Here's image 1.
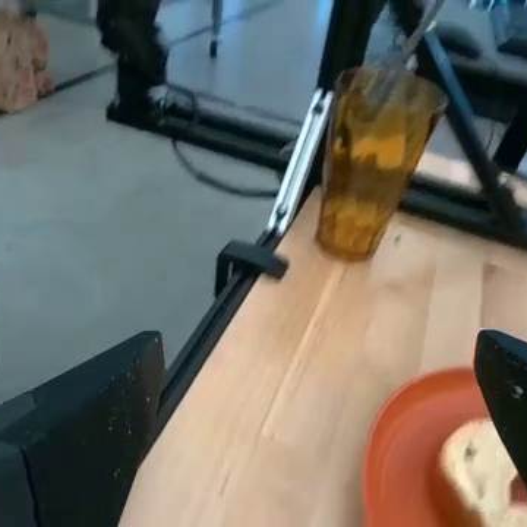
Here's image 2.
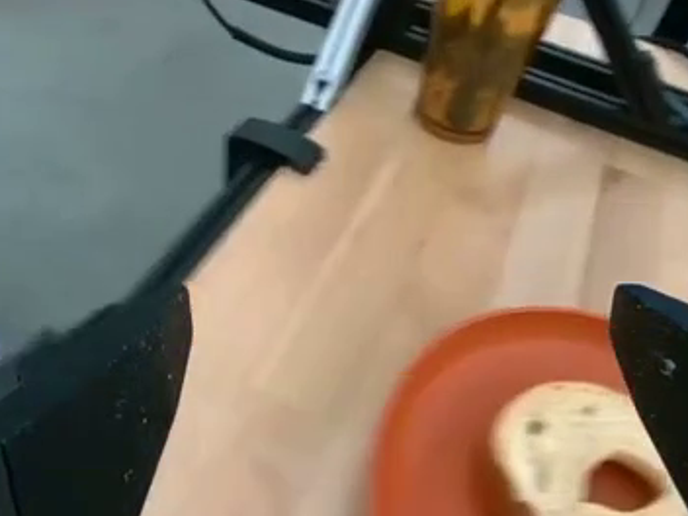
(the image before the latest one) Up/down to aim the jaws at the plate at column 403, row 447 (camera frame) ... down
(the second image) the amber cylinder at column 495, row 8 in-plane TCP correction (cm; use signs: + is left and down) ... (-7.9, -2.9)
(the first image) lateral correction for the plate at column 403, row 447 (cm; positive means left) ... -6.4
